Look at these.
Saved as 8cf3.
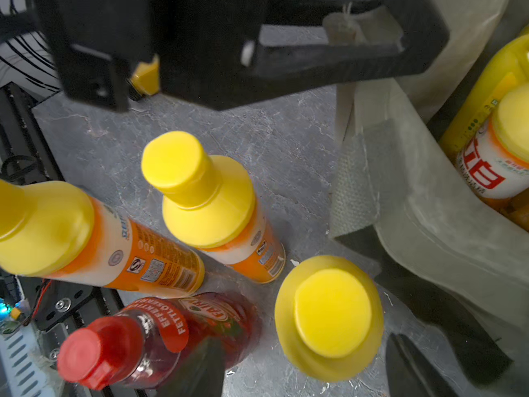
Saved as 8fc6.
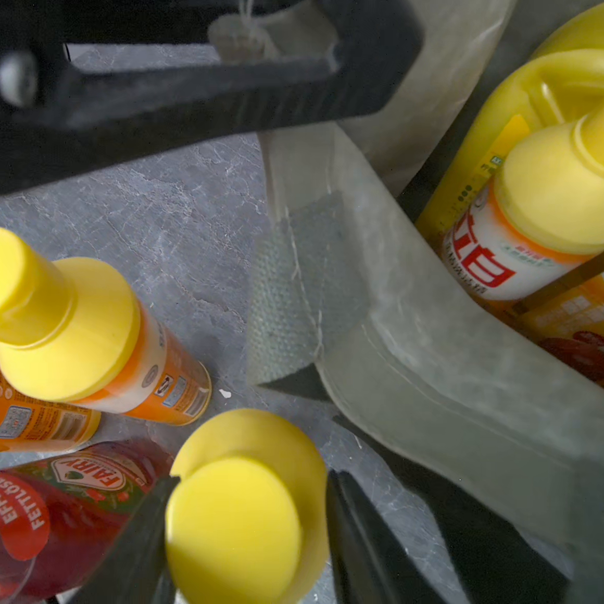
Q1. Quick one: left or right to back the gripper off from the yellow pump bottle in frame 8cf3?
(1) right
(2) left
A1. 1

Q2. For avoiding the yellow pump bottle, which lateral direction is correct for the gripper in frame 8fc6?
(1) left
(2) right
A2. 1

